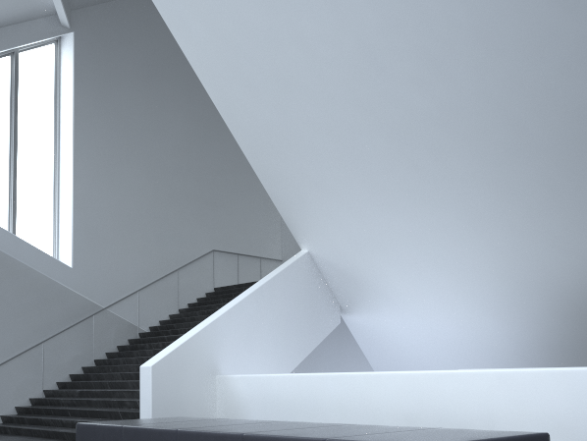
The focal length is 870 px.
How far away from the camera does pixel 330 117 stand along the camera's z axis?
14.0 meters

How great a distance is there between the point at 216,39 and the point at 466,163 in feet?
15.5

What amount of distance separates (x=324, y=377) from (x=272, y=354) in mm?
4216

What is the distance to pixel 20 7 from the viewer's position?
20.0 m

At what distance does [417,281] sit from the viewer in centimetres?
1654

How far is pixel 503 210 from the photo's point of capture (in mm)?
12900

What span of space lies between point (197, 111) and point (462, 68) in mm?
15255

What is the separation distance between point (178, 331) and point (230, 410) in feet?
21.8

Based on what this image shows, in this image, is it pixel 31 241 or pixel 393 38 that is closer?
pixel 393 38

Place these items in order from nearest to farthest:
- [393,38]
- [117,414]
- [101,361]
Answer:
1. [393,38]
2. [117,414]
3. [101,361]

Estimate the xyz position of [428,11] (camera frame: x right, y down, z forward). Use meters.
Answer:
(1.64, -2.54, 10.70)

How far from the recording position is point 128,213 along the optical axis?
22679 mm

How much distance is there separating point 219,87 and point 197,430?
844cm

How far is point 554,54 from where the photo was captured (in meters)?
9.89

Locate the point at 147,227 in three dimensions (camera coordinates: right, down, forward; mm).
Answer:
(-3856, 191, 23212)

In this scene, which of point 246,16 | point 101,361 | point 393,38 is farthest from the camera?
point 101,361

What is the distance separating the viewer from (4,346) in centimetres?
1912

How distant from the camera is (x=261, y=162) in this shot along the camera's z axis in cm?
1694

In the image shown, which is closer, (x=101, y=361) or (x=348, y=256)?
(x=348, y=256)

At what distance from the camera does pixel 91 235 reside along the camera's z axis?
21576 mm

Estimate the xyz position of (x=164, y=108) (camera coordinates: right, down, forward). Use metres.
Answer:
(-3.55, -3.07, 24.32)

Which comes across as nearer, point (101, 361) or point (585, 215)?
point (585, 215)

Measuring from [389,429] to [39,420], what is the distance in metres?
11.2
